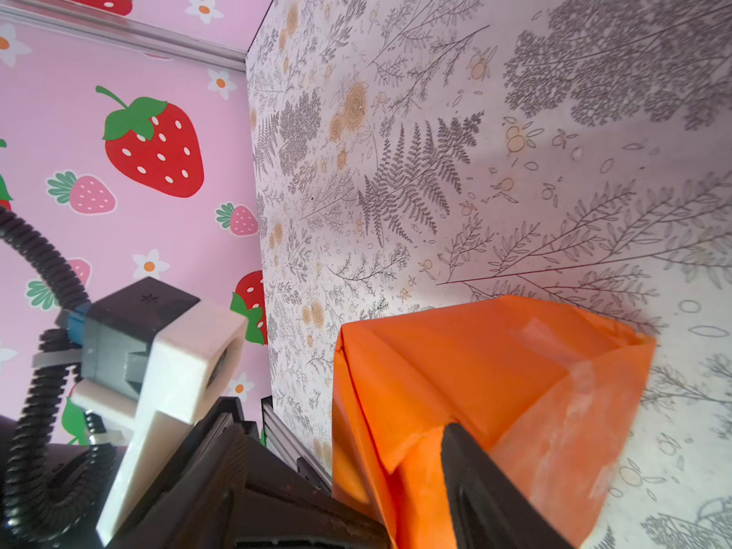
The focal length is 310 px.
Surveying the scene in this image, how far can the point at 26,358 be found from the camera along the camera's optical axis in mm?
481

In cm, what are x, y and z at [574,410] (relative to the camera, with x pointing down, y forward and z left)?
(5.4, 13.8, -8.8)

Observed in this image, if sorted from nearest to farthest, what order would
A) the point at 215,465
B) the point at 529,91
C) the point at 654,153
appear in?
1. the point at 215,465
2. the point at 654,153
3. the point at 529,91

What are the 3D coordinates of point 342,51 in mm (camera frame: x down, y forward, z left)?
(-241, 349, 28)

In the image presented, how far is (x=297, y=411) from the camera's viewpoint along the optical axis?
0.562 metres

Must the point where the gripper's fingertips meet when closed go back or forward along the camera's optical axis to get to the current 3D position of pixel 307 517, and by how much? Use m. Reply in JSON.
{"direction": "forward", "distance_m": 0.027}

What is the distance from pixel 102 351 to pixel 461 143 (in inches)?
9.69

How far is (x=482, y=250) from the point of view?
23.5cm

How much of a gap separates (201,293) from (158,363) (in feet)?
2.032

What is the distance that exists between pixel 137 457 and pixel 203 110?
0.717 metres

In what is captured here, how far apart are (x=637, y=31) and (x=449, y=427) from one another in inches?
7.78

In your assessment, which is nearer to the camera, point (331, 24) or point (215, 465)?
point (215, 465)

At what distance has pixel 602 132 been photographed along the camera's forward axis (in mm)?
172

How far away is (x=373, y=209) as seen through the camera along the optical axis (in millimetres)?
333

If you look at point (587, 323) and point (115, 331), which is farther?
point (587, 323)

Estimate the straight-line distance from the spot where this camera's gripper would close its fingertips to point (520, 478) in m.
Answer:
0.074

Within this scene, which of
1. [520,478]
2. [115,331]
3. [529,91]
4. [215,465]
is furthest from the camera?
[529,91]

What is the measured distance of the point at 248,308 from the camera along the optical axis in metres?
0.705

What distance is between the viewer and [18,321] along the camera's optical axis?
473 millimetres

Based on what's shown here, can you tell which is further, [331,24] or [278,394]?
[278,394]

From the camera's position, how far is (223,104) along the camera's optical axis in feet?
2.163

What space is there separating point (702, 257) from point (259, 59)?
654 mm

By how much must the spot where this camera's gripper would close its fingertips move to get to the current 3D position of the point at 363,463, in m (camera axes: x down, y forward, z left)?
(0.020, 0.026, -0.005)

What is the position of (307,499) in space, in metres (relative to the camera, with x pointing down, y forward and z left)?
(0.088, 0.130, 0.025)

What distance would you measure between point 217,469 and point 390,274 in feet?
0.846

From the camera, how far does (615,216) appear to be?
0.172 meters

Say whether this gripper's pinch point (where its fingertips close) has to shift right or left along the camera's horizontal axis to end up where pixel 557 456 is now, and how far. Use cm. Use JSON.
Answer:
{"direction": "right", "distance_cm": 8.7}
